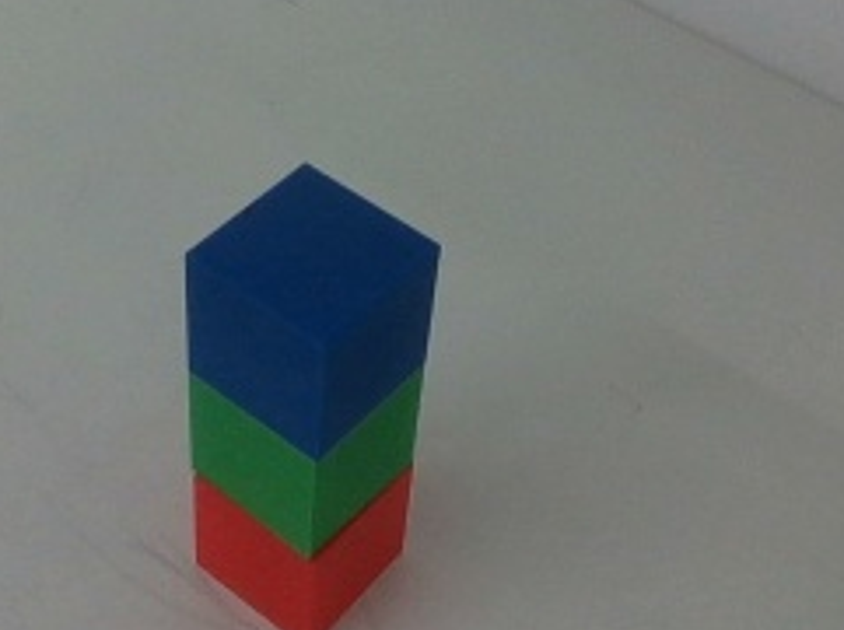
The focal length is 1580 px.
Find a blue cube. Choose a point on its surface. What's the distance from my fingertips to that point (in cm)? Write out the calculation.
Where the fingertips would meet: at (386, 606), depth ~ 11.9 cm
Blue cube: at (316, 271), depth ~ 42.6 cm
Ahead = object depth - fingertip depth = 42.6 - 11.9 = 30.7 cm
Right of the fingertips ~ 0.0 cm
Down from the fingertips ~ -0.7 cm
Straight-line distance = sqrt(ahead**2 + right**2 + down**2) = sqrt(30.7**2 + 0.0**2 + (-0.7)**2) = 30.7 cm
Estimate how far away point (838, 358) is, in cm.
61.1
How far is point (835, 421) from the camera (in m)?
0.587
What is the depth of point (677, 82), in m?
0.726
